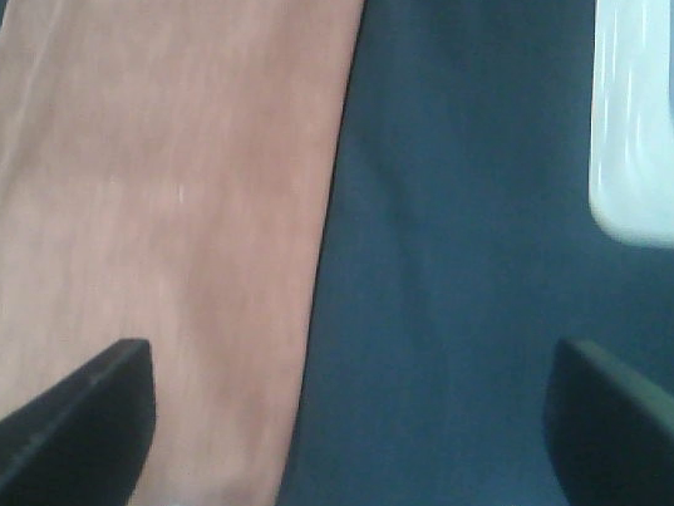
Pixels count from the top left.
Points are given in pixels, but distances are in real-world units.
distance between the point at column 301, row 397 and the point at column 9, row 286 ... 242 mm
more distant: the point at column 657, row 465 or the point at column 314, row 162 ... the point at column 314, row 162
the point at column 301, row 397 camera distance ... 458 mm
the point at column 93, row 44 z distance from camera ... 514 mm
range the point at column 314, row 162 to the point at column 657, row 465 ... 409 mm
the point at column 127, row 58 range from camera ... 508 mm
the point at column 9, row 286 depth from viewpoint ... 495 mm
